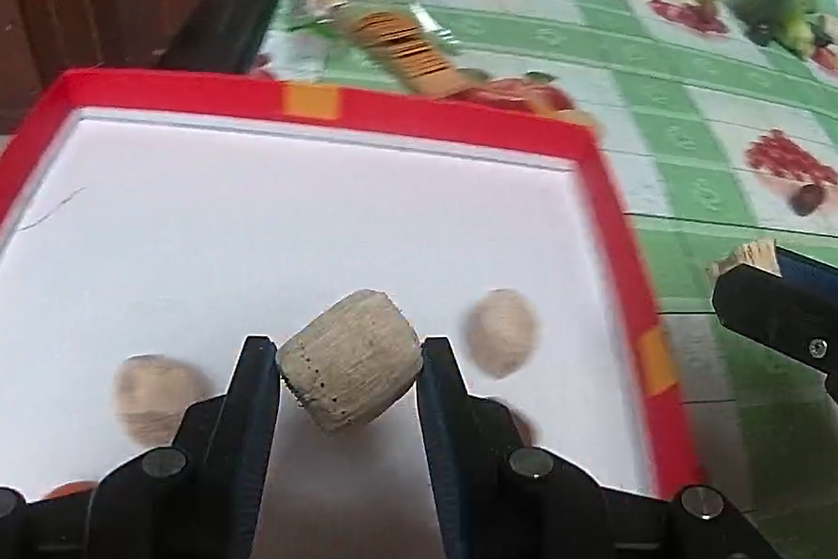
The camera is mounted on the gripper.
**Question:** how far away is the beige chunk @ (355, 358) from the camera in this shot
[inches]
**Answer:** 4.2 inches

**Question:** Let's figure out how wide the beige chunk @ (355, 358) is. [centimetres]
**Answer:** 2.6 centimetres

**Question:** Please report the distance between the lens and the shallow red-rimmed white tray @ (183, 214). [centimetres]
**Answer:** 23.4 centimetres

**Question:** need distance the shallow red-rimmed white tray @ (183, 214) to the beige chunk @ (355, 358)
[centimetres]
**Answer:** 14.6 centimetres

